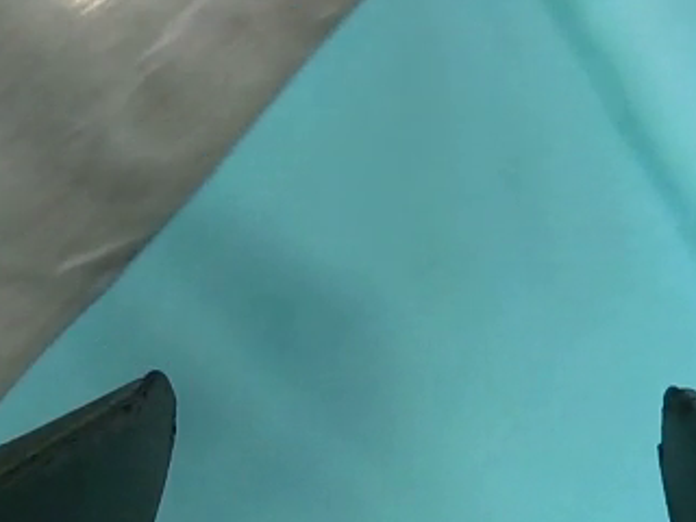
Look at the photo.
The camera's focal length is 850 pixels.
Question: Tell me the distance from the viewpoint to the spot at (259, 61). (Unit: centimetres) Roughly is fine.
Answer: 23cm

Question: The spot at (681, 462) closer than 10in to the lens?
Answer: yes

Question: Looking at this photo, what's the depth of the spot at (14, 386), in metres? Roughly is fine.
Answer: 0.23m

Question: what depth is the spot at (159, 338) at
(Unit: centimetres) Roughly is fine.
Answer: 24cm

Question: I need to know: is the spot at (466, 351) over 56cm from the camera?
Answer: no

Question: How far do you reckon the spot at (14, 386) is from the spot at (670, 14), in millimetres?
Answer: 227mm

